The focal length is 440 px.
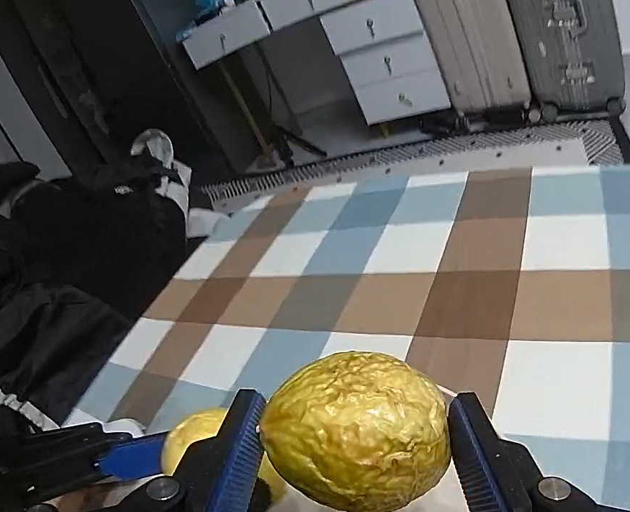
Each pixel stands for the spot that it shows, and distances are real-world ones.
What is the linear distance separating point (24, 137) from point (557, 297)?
3358 millimetres

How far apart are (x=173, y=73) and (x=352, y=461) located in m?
2.04

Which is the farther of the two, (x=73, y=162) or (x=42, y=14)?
(x=73, y=162)

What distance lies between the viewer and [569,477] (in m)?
0.17

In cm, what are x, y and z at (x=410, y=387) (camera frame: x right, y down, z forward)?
(2.4, 3.4, 10.8)

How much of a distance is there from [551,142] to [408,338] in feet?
4.18

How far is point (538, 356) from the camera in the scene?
0.23 meters

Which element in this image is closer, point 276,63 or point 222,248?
point 222,248

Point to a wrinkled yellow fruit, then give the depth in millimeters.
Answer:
(358, 433), 98 millimeters

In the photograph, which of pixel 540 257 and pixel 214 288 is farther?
pixel 214 288

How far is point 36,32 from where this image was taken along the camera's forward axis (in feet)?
6.49

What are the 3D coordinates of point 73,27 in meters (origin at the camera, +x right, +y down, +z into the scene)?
(-1.266, -1.199, 1.809)

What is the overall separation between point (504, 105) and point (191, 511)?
1654 mm

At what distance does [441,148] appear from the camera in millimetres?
1516

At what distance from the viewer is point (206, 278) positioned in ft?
1.61

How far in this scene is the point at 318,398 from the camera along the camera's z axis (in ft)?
0.35

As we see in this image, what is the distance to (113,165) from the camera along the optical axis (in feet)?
2.98

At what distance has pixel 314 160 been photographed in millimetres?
1957
